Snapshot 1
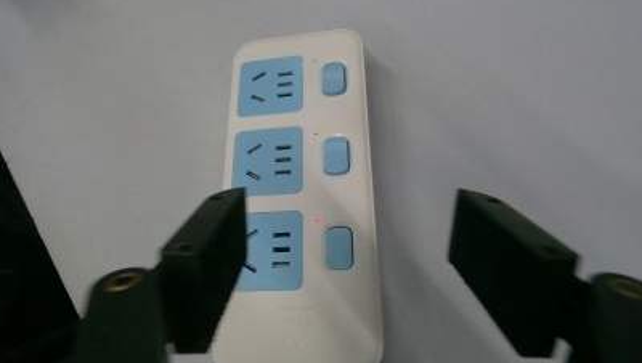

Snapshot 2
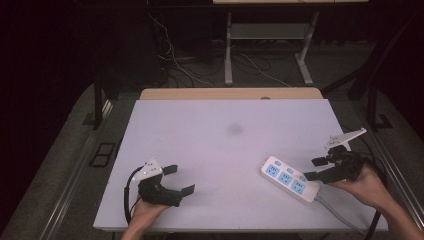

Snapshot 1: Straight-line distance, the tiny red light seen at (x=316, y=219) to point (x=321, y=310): 3.7 centimetres.
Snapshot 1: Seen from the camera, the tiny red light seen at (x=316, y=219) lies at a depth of 15.1 centimetres.
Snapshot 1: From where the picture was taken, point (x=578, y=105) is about 17.9 centimetres away.
